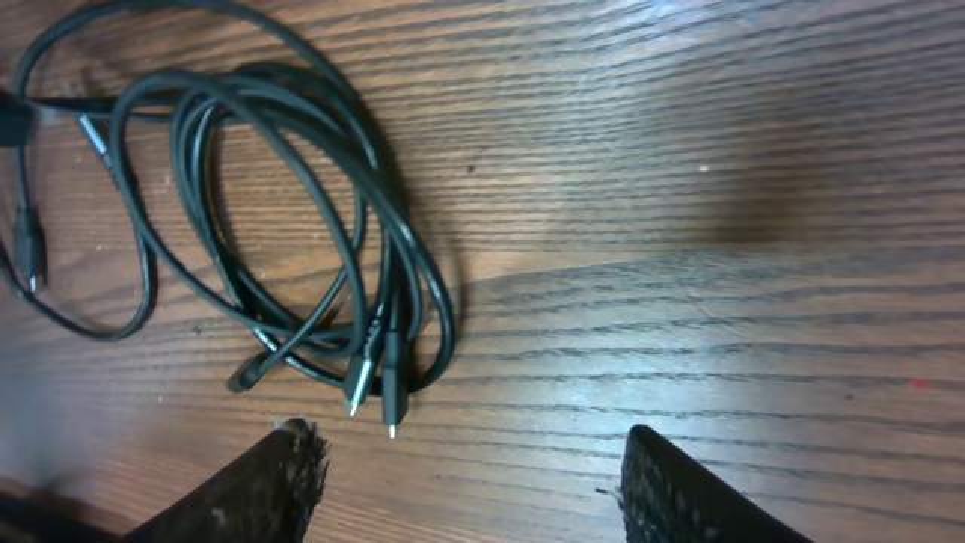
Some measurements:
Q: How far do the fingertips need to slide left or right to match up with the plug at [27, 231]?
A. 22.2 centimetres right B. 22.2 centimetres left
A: B.
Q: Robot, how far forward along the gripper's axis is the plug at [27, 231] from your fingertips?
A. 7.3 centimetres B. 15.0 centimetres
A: B.
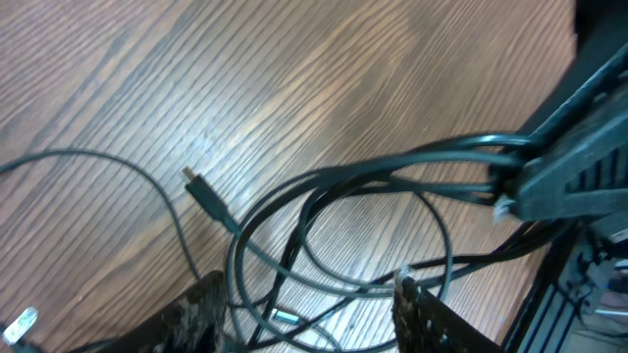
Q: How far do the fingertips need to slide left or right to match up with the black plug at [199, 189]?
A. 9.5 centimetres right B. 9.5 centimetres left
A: B.
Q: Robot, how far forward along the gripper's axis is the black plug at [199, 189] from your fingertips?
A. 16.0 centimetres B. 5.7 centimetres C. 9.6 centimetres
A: A.
